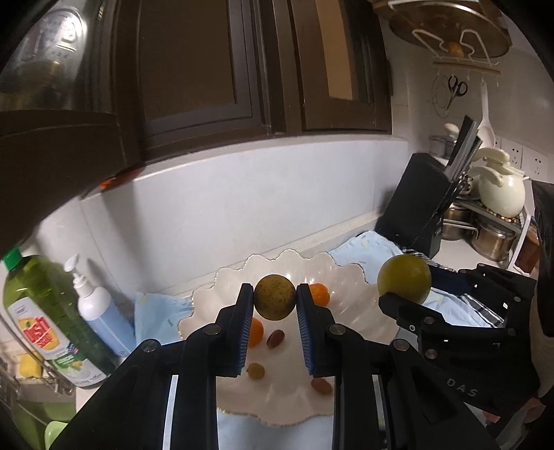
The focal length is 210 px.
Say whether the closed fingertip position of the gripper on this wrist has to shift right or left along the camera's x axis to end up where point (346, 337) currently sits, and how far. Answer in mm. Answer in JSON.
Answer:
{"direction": "right", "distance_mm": 28}

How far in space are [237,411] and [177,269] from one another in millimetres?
236

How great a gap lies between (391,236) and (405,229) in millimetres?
50

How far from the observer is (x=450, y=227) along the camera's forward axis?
1.436ft

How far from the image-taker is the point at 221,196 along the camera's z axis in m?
0.309

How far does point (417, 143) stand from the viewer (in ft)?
1.651

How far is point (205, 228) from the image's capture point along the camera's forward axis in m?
0.317

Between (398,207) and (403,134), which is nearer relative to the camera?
(398,207)

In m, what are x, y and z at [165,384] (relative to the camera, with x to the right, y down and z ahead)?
(-0.040, 0.054, 0.056)

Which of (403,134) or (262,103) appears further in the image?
(403,134)

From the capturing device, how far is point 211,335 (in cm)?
7.4

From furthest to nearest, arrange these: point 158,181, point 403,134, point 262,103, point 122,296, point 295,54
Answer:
1. point 403,134
2. point 262,103
3. point 295,54
4. point 122,296
5. point 158,181

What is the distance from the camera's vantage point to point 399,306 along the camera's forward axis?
0.402 feet

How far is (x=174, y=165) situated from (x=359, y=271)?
314 mm

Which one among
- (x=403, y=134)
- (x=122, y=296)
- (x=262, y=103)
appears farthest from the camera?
(x=403, y=134)

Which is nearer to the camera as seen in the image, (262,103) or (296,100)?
(296,100)

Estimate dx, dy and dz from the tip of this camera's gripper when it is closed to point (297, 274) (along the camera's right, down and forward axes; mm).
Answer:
(39, 32, 231)

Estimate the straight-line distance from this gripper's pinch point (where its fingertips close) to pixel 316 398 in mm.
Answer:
168

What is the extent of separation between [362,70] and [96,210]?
67.4cm

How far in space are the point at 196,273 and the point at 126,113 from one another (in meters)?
0.275

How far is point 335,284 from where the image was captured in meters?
0.332

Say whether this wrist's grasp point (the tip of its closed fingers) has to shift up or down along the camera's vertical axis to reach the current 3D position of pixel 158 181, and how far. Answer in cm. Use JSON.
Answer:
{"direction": "up", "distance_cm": 10.8}

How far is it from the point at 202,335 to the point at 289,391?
0.203m

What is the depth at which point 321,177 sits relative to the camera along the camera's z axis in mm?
389

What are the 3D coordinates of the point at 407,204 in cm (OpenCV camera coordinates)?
(29.3, -6.9, 40.0)

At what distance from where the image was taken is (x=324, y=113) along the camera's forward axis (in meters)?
0.406

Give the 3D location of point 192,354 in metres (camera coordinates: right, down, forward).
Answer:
(-0.029, 0.042, 0.062)
